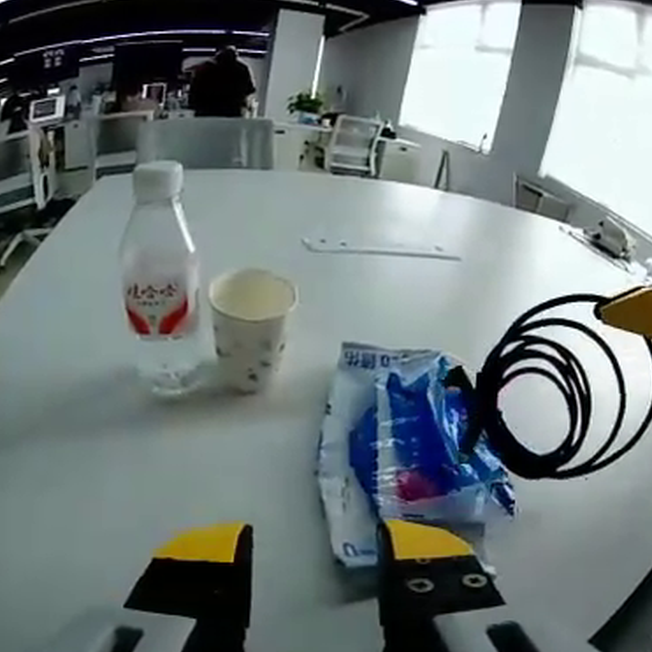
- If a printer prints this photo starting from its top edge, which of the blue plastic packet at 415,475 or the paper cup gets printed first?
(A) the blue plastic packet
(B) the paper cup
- B
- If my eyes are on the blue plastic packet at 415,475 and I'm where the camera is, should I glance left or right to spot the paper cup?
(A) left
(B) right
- A
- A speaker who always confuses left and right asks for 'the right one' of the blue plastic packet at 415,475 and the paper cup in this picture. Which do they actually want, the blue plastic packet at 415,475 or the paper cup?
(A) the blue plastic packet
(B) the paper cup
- B
